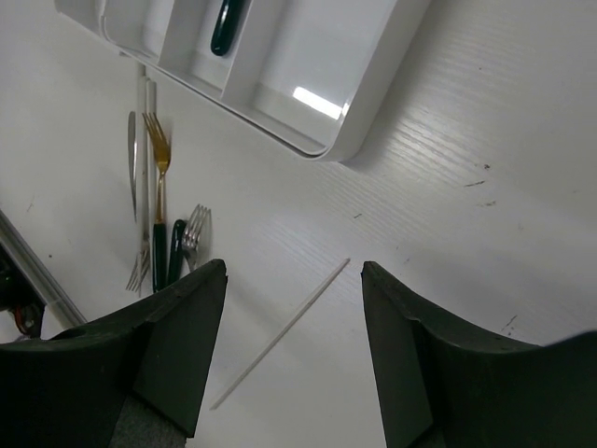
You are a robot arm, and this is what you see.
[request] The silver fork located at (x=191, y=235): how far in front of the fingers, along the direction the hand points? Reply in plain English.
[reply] Roughly 13.9 centimeters ahead of the tips.
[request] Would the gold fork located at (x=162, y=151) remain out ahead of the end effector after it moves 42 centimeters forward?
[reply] No.
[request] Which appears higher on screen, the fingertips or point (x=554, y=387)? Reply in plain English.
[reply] The fingertips are higher in the camera image.
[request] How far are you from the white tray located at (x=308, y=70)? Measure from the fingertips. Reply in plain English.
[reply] About 17.4 centimeters.
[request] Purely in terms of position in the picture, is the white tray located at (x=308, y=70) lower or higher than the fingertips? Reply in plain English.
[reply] The white tray located at (x=308, y=70) is higher in the picture.
